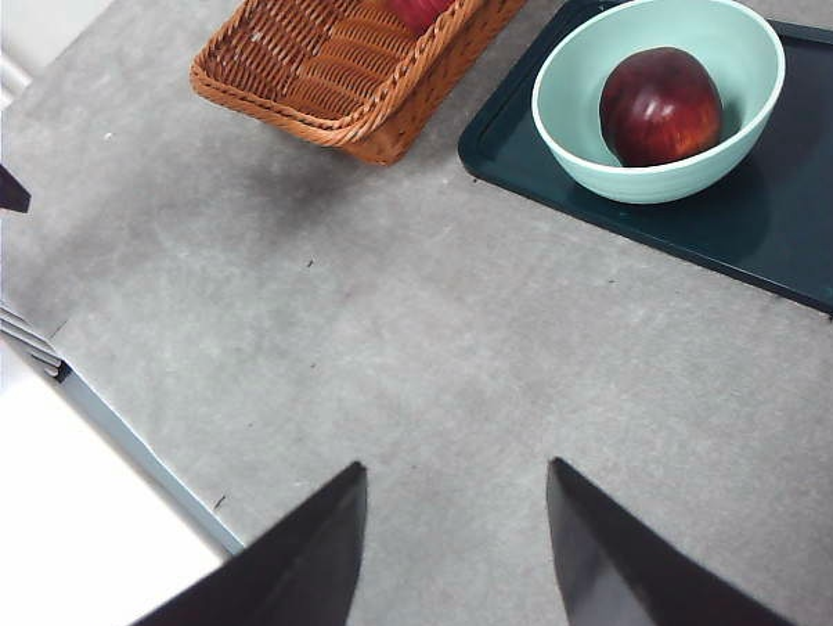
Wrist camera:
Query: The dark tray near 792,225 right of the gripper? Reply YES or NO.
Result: YES.
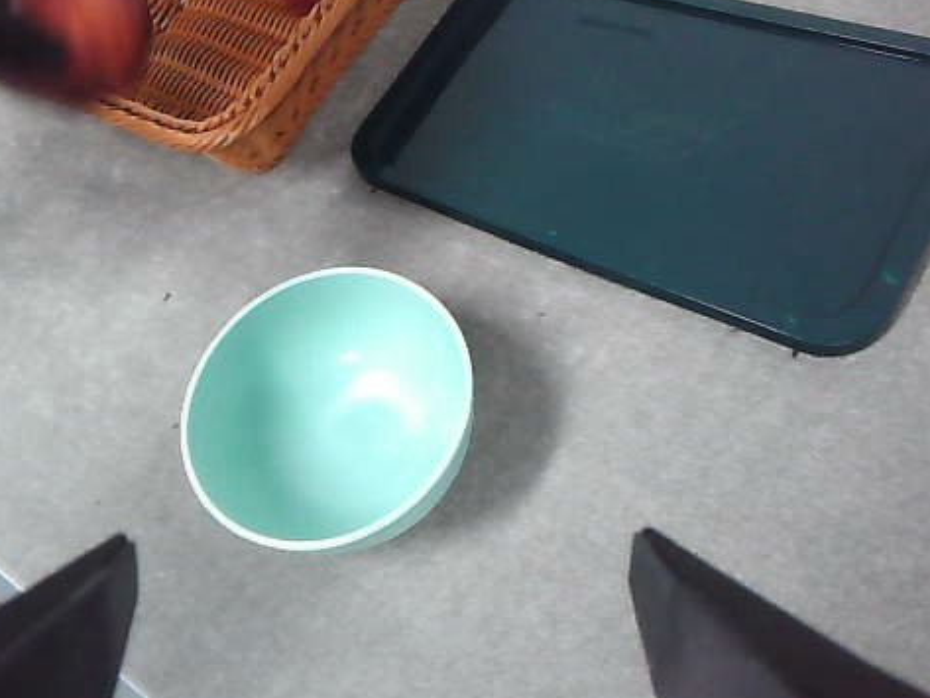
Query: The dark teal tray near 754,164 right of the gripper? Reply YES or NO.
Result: YES.
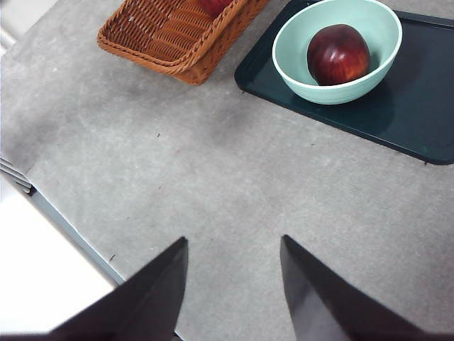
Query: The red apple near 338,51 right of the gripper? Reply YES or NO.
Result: YES.
